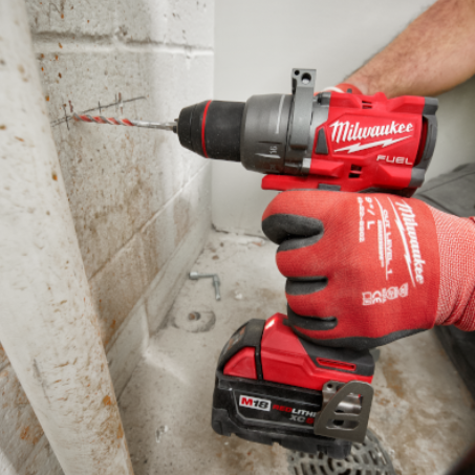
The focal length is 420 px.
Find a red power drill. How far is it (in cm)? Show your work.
Location: (295, 160)
Edge pixels: (285, 447), (314, 72)
Apparent span = sqrt((314 - 285)**2 + (447 - 72)**2) = 376 px
Real span ~ 26.7 cm
Distance from the camera = focal length * real span / apparent span = 420 * 26.7 / 376 = 29.8 cm
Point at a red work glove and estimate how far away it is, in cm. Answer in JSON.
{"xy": [379, 265], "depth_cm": 24.1}
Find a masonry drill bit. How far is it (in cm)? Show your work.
Location: (127, 122)
Edge pixels: (72, 116), (175, 127)
Apparent span = sqrt((175 - 72)**2 + (127 - 116)**2) = 104 px
Real span ~ 7.6 cm
Distance from the camera = focal length * real span / apparent span = 420 * 7.6 / 104 = 30.7 cm
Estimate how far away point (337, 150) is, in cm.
29.3
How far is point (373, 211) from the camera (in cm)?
25.2
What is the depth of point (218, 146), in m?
0.300
